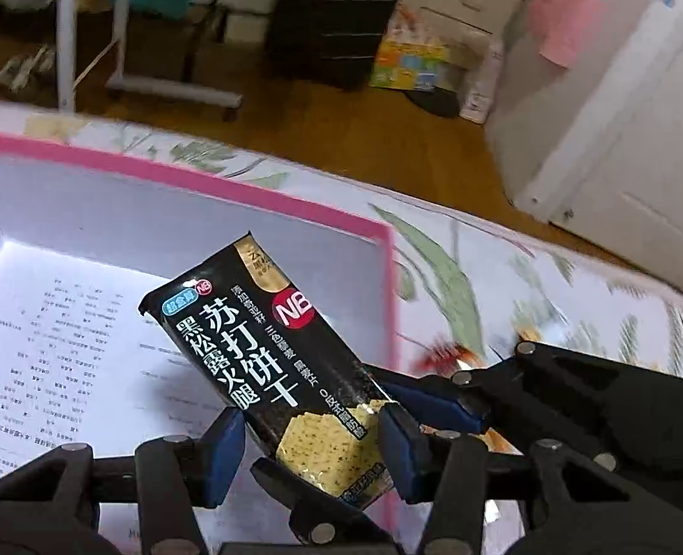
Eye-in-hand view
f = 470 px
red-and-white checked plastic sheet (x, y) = not in frame
distance between the white door at pixel <677, 110> and point <334, 314> (cm) = 131.9
floral sheet (x, y) = <490, 272>
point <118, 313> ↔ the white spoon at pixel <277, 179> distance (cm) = can't see any white spoon
nearest pick (point <290, 286>, point <621, 266>) = point <290, 286>
the printed sheet at pixel <53, 372> camera distance (cm) = 26.2
point <300, 152> / point <451, 545> distance (cm) = 123.0
point <354, 176>/the black soda-cracker packet at pixel <266, 359> closer to camera = black soda-cracker packet at pixel <266, 359>
